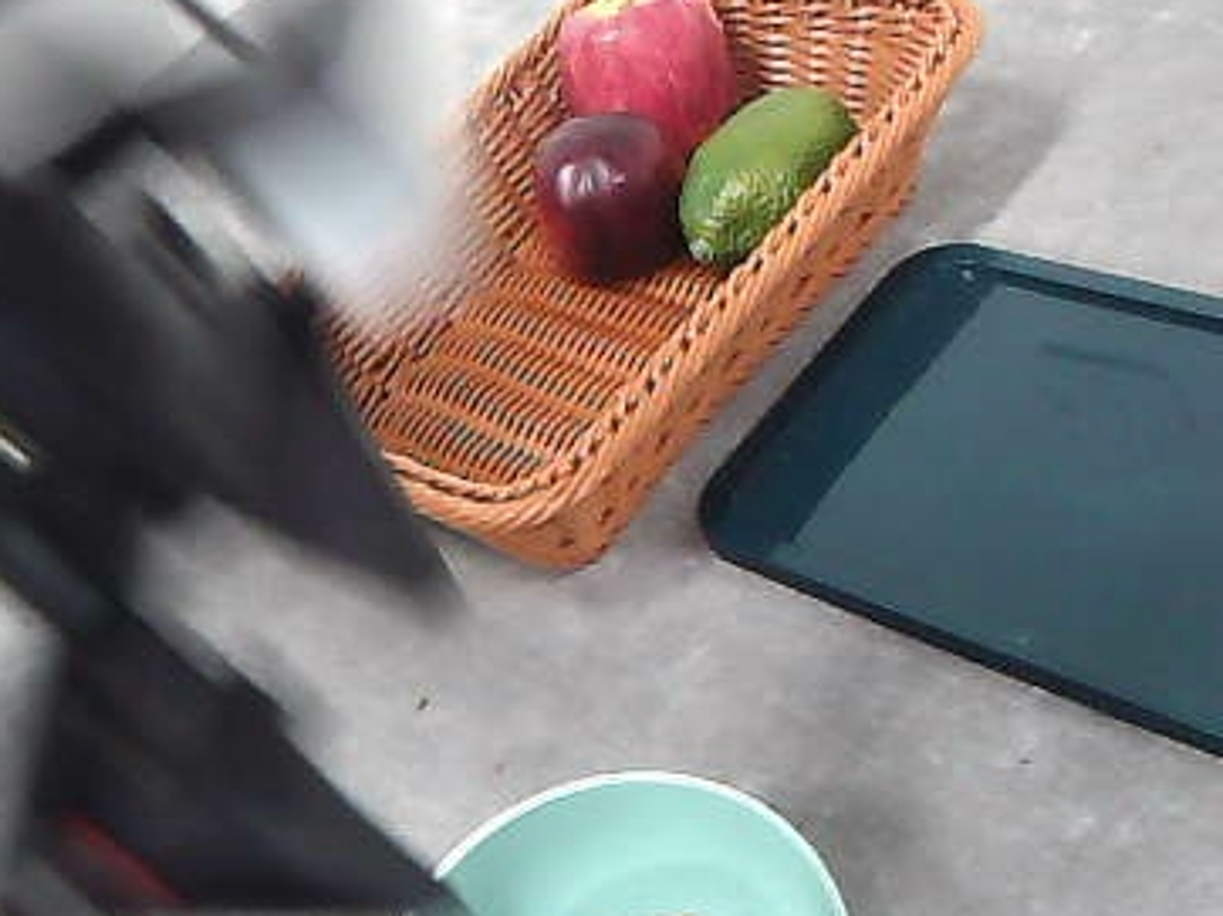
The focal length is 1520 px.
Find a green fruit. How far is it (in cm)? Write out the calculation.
Location: (765, 170)
Endpoints: (683, 242), (828, 96)
Apparent span = √((828 - 683)² + (242 - 96)²) = 206 px
Actual span ≈ 7.5 cm
Distance = focal length × actual span / apparent span = 1520 × 7.5 / 206 = 55.3 cm
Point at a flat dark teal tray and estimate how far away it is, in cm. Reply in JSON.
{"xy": [1180, 528], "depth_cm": 45.9}
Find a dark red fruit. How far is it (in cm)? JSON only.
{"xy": [606, 184], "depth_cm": 56.7}
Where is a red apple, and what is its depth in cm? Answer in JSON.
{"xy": [646, 49], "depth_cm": 59.8}
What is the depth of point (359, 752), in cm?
51.0
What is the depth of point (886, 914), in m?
0.415
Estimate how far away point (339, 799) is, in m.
0.264
